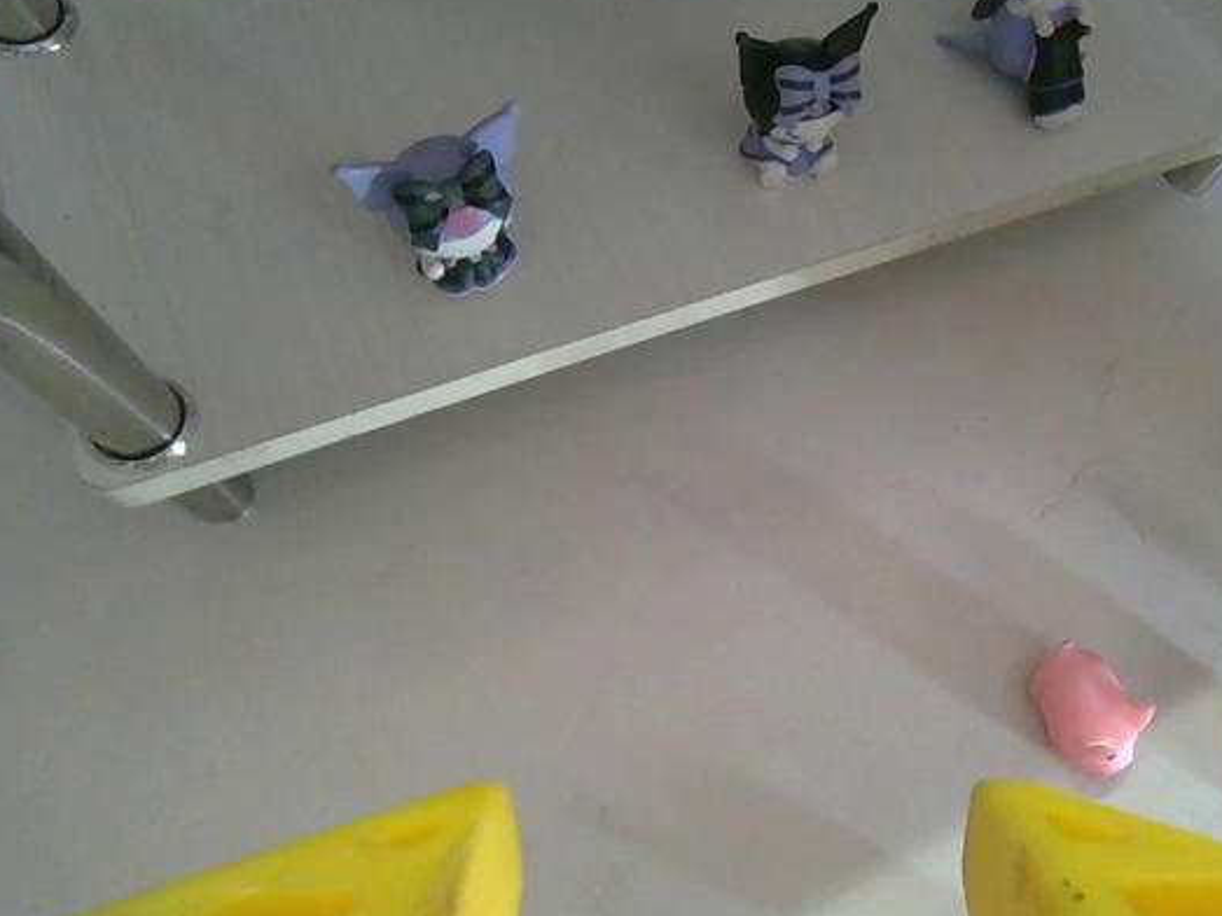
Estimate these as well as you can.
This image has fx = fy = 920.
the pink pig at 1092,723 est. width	0.043 metres
